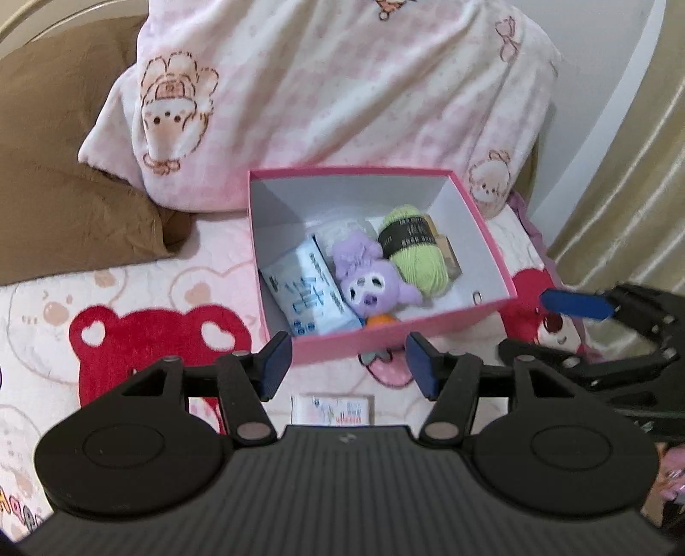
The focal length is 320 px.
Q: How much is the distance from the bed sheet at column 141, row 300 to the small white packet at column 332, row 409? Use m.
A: ~0.263 meters
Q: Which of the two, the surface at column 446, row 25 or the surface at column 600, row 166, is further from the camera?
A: The surface at column 600, row 166, I'd say.
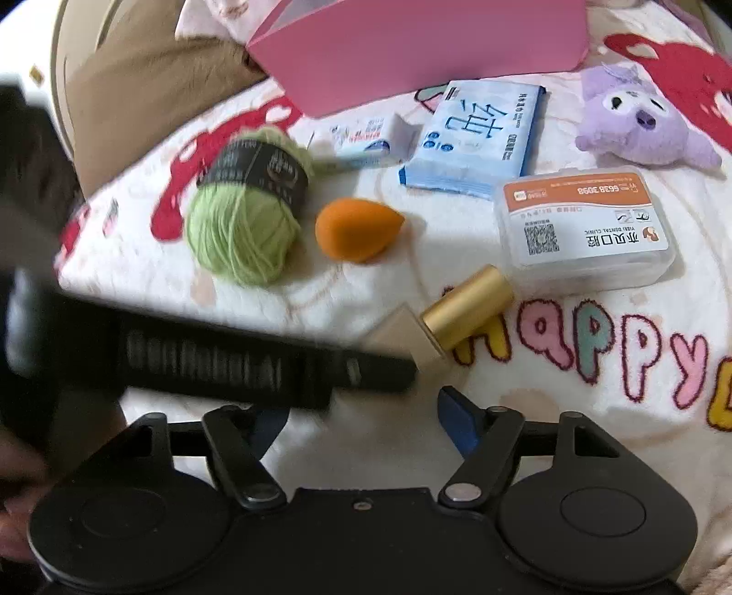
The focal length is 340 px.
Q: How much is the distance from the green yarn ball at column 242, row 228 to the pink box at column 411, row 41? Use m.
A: ~0.198 meters
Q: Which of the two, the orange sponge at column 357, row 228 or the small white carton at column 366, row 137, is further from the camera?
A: The small white carton, I'd say.
